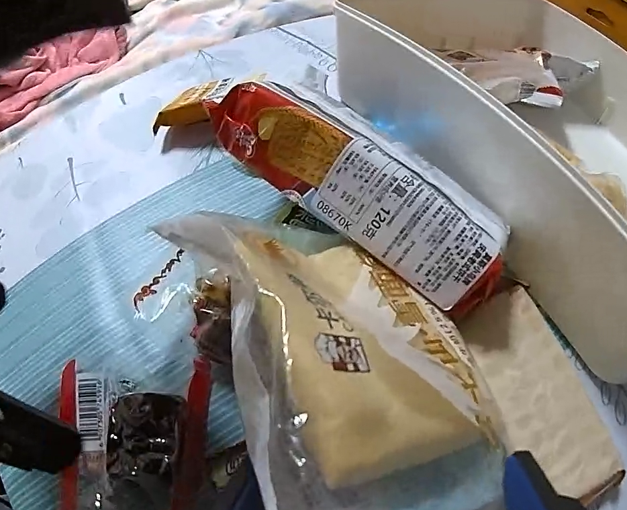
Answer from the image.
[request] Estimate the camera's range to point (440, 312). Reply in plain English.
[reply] Depth: 7 inches.
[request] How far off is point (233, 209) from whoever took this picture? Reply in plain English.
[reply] Depth: 10 inches.
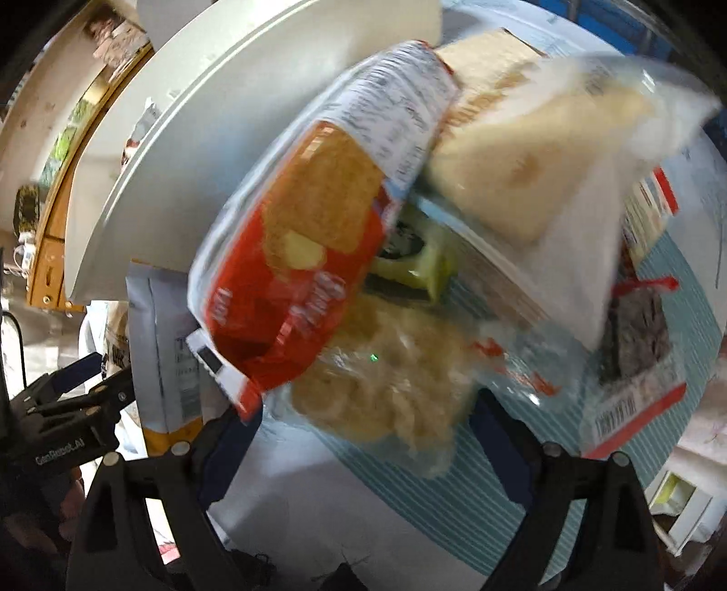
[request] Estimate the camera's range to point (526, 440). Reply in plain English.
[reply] Depth: 3 inches.
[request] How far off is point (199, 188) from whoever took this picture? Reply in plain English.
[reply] Depth: 7 inches.
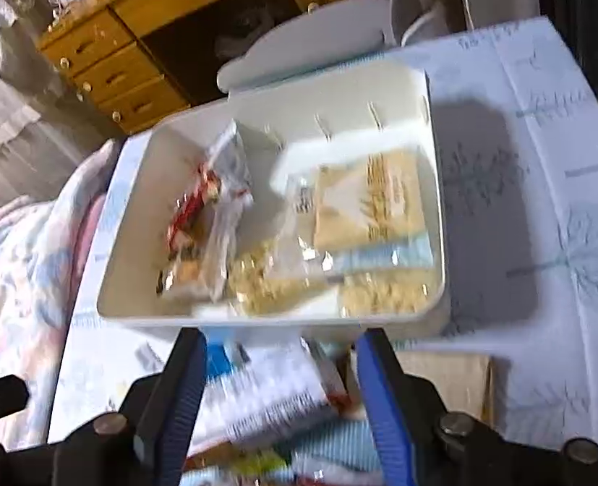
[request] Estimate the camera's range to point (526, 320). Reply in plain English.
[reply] Depth: 12 inches.
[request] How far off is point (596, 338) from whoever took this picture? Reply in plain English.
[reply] Depth: 11 inches.
